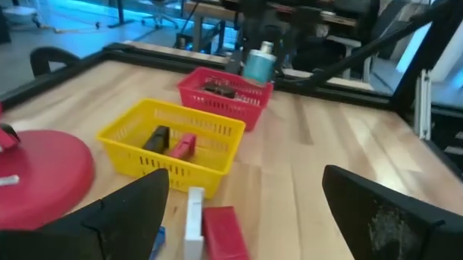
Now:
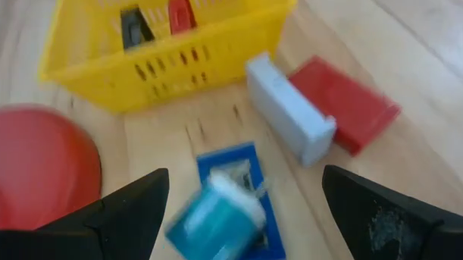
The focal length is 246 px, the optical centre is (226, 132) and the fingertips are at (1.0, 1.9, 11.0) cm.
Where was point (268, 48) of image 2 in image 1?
[206, 188]
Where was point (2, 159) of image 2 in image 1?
[46, 158]
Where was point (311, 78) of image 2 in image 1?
[220, 215]
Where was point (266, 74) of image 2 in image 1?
[193, 197]
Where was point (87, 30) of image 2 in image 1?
[136, 124]
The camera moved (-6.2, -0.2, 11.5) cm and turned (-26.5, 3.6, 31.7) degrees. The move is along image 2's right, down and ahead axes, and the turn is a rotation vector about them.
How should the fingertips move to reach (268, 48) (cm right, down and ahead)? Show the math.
In image 1: (206, 188)
Lens distortion: small
Without the rotation = (206, 188) rotated by (26.5, -3.6, -31.7) degrees = (192, 85)
Shift in x = 192 - 268 = -76 px
Pixels from centre = 192 - 226 = -34 px
Depth = (focal length * move right - pixels from centre * move ahead) / shift = (246 * (-6.2) - (-34) * 11.5) / (-76) = (-1525.2 - (-391)) / (-76) = -1134.2 / (-76) = 14.9 cm
Right of the camera = (x - centre x) * depth / focal length = (268 - 226) * 14.9 / 246 = 2.5 cm
Down from the camera = (y - centre y) * depth / focal length = (48 - 132) * 14.9 / 246 = -5.1 cm
Offset = (right, down, depth) - fingertips = (2.5, -5.1, 14.9) - (1.0, 1.9, 11.0) = (1.5, -7.0, 3.9) cm
Is that point where the fingertips would close? no
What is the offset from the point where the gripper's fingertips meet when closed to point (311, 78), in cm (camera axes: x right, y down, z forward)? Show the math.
In image 1: (220, 215)
Lens distortion: small
Without the rotation = (220, 215) rotated by (26.5, -3.6, -31.7) degrees = (218, 99)
Shift in x = 218 - 311 = -93 px
Pixels from centre = 218 - 226 = -8 px
Depth = (focal length * move right - pixels from centre * move ahead) / shift = (246 * (-6.2) - (-8) * 11.5) / (-93) = (-1525.2 - (-92)) / (-93) = -1433.2 / (-93) = 15.4 cm
Right of the camera = (x - centre x) * depth / focal length = (311 - 226) * 15.4 / 246 = 5.3 cm
Down from the camera = (y - centre y) * depth / focal length = (78 - 132) * 15.4 / 246 = -3.4 cm
Offset = (right, down, depth) - fingertips = (5.3, -3.4, 15.4) - (1.0, 1.9, 11.0) = (4.3, -5.3, 4.4) cm
Is that point where the fingertips would close? no
